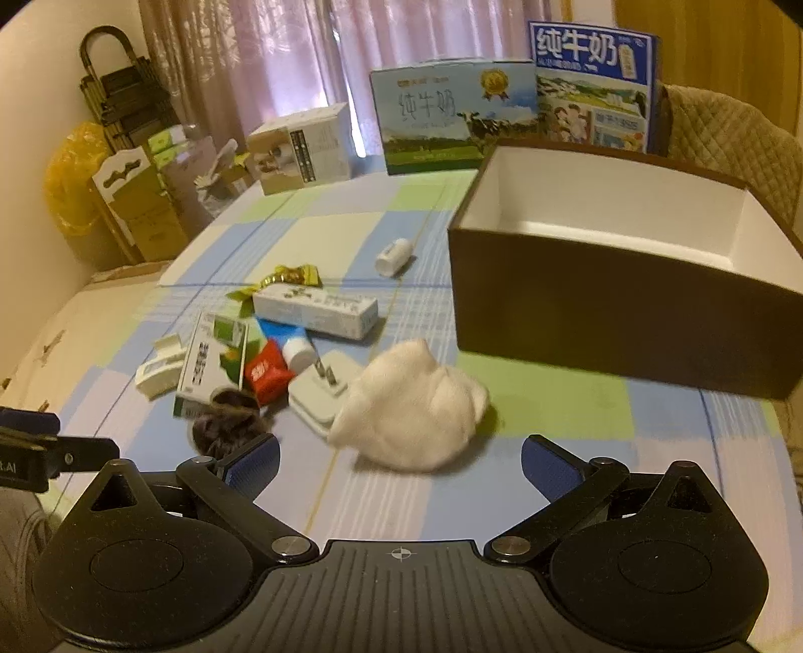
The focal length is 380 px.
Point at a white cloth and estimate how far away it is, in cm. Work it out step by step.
Pixel: (411, 413)
Endpoints: (353, 381), (470, 436)
Span in the image = sqrt((470 - 353)**2 + (436 - 381)**2) = 129 px
Physical span ~ 8.3 cm
Distance = focal length * physical span / span in the image = 380 * 8.3 / 129 = 24.4 cm
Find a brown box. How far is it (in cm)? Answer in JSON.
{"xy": [615, 261], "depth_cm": 20.9}
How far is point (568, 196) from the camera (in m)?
0.41
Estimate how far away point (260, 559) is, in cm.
5.5
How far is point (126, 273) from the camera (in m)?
1.21
